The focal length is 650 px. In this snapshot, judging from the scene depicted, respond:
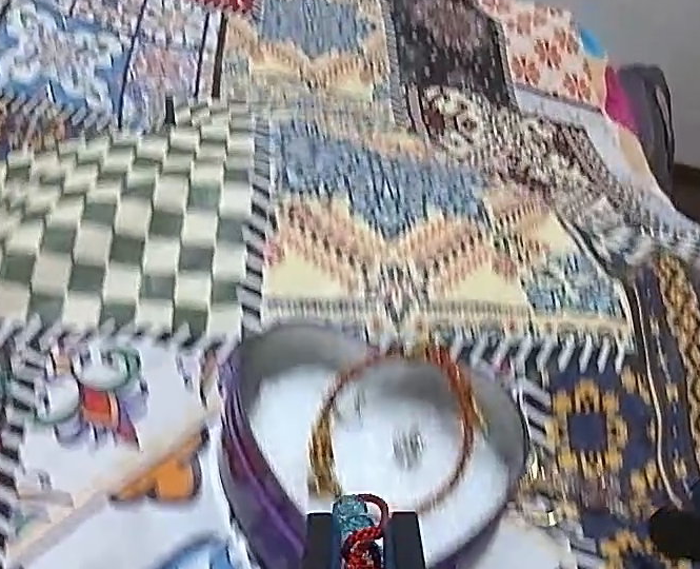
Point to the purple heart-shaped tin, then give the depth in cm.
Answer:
(259,505), 17.3 cm

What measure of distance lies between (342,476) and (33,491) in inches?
3.80

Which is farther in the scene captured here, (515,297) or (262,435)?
(515,297)

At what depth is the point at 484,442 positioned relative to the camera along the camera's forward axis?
0.206m

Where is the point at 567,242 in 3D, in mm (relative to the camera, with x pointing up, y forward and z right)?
(24, 325, 113)

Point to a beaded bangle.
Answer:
(395,431)

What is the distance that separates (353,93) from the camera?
0.582 m

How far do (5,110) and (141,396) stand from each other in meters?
0.327

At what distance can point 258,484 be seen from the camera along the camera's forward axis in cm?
17.3

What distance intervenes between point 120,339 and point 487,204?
0.189 m

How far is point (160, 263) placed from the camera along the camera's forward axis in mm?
256

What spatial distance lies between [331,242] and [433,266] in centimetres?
4.4

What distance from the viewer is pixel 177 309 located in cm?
24.8

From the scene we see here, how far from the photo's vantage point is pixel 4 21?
0.461 m

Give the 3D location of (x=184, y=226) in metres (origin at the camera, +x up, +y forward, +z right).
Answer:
(0.026, 0.266, -0.069)

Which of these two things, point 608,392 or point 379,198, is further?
point 379,198

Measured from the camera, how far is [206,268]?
26.2cm

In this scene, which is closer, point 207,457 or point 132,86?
point 207,457

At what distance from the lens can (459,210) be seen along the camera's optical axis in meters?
0.308
